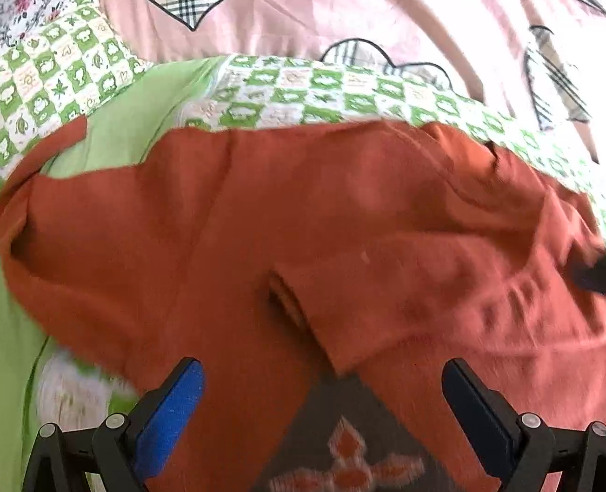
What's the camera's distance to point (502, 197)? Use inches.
About 9.4 in.

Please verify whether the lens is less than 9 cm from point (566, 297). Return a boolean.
False

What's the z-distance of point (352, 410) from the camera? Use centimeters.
About 12.3 cm.

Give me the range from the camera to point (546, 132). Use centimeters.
About 35.3 cm.

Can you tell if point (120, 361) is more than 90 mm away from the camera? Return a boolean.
True

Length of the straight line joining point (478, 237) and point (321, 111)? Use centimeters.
About 20.2 cm.

